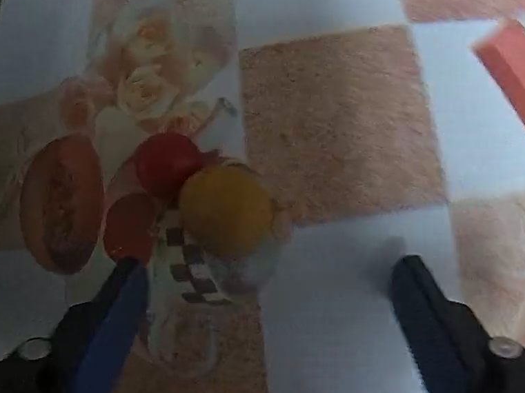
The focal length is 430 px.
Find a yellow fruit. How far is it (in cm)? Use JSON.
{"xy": [227, 212], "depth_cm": 11.8}
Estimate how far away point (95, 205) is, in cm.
14.6
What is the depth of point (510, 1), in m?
0.14
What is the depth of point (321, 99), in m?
0.14
